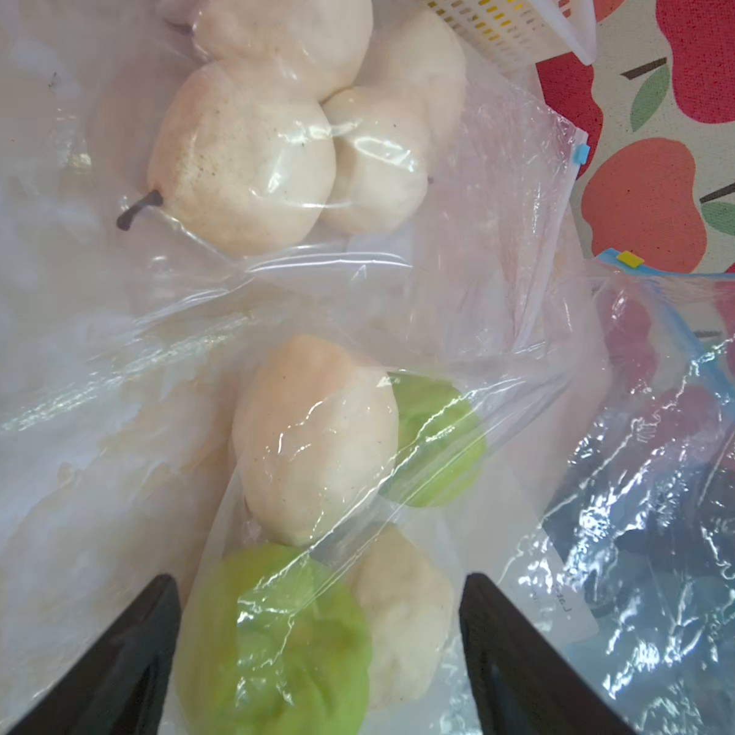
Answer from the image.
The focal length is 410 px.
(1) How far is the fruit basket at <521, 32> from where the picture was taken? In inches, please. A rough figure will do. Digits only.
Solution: 11
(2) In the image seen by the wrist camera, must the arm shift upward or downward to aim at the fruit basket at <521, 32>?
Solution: up
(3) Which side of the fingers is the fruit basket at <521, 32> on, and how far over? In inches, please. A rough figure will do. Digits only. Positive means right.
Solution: +5
